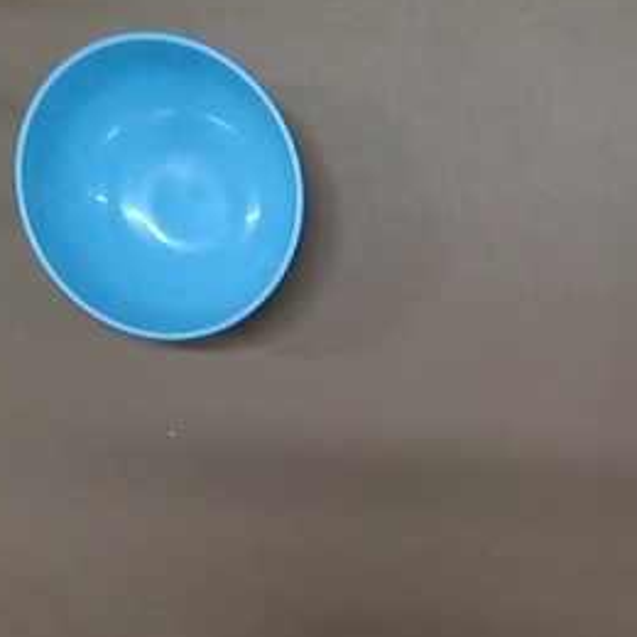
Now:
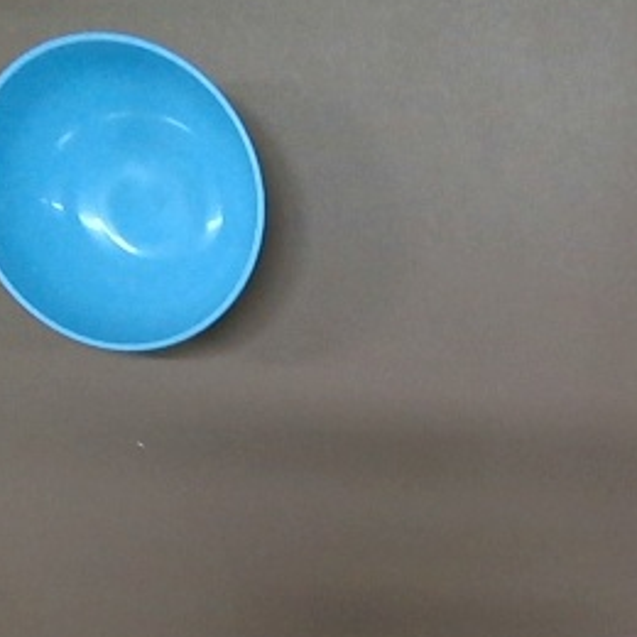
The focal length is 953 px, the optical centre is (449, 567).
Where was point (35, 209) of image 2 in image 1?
[80, 201]
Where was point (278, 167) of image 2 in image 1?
[315, 167]
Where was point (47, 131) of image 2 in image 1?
[95, 126]
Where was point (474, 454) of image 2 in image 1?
[497, 449]
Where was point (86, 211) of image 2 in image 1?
[129, 205]
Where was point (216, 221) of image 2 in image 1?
[254, 217]
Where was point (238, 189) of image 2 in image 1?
[277, 187]
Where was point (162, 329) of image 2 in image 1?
[199, 320]
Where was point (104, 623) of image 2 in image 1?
[130, 610]
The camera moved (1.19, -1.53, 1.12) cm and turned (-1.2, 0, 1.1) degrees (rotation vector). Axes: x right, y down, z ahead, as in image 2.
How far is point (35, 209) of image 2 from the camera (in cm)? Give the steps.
Same point in image 1: (80, 201)
Lens distortion: small
Corrected for the turn = (80, 201) rotated by (1.2, 0, -1.1) degrees = (70, 185)
Disparity in x = 70 − 35 = 35 px
Pixels from centre = 70 − 449 = -379 px
Depth = (focal length × move right − pixels from centre × move ahead) ÷ disparity = (953 × 1.19 − (-379) × 1.12) ÷ 35 = (1134.07 − (-424.48)) ÷ 35 = 1558.55 ÷ 35 = 44.5 cm
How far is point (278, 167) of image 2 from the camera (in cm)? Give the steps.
Same point in image 1: (315, 167)
Lens distortion: small
Corrected for the turn = (315, 167) rotated by (1.2, 0, -1.1) degrees = (306, 146)
Disparity in x = 306 − 278 = 28 px
Pixels from centre = 306 − 449 = -143 px
Depth = (focal length × move right − pixels from centre × move ahead) ÷ disparity = (953 × 1.19 − (-143) × 1.12) ÷ 28 = (1134.07 − (-160.16)) ÷ 28 = 1294.23 ÷ 28 = 46.2 cm
